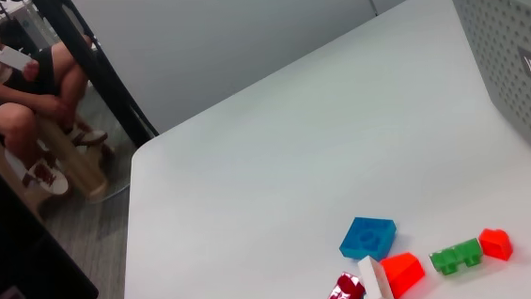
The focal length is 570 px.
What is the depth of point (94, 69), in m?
1.080
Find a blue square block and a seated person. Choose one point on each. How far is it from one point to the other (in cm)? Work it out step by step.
Blue square block: at (369, 238), depth ≈ 40.0 cm
Seated person: at (20, 90), depth ≈ 211.4 cm
Difference across the image ≈ 99.4 cm
Depth difference = 211.4 - 40.0 = 171.4 cm
Total distance = sqrt(difference across the image^2 + depth difference^2) = sqrt(99.4^2 + 171.4^2) = 198.1 cm
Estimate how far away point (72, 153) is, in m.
2.158
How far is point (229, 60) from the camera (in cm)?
84.0
